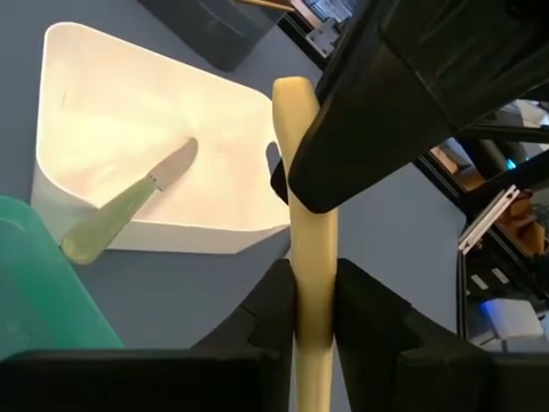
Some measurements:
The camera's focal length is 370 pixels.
In camera coordinates, the light green knife at [124, 205] has a depth of 0.225 m.
The estimated depth of the surface at [341, 195] from the camera is 0.085 m.
Of the surface at [205, 298] and the pale yellow utensil at [313, 275], the one in front from the camera's view is the pale yellow utensil at [313, 275].
